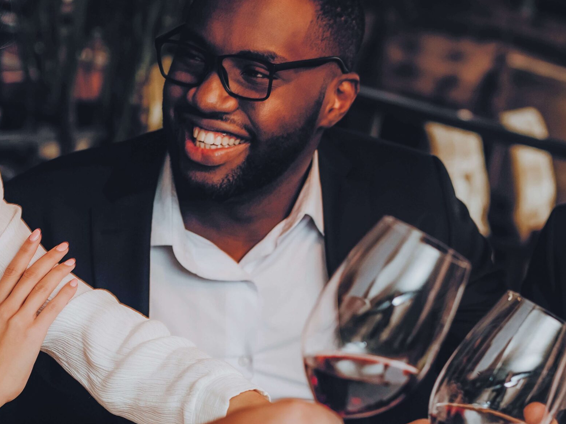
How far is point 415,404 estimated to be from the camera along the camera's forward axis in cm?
180

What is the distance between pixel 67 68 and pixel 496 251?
1860 mm

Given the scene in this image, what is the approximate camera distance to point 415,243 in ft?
2.99

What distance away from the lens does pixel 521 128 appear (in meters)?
4.33

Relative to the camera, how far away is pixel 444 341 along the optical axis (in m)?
1.87

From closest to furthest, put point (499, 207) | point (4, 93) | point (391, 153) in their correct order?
point (391, 153)
point (4, 93)
point (499, 207)

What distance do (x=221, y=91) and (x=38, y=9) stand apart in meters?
1.37

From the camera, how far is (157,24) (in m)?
2.93

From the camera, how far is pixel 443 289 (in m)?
0.91

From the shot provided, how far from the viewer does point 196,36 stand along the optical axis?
173cm

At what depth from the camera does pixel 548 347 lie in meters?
0.95

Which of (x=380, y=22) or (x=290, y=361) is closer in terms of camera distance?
(x=290, y=361)

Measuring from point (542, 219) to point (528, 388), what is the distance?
354 centimetres

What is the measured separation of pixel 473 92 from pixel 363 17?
3.41 m

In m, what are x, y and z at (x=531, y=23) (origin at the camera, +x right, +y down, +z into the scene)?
(1.63, -1.23, 5.64)

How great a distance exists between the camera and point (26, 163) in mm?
3373

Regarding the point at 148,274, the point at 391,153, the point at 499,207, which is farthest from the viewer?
the point at 499,207

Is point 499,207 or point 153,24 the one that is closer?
point 153,24

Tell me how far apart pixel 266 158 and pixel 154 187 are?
0.24 m

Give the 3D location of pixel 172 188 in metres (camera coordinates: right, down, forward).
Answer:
(-0.24, -0.05, 1.86)

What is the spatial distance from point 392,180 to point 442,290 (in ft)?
3.59

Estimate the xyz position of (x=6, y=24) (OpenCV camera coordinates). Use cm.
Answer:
(-94, -64, 297)

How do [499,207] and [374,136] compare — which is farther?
[499,207]
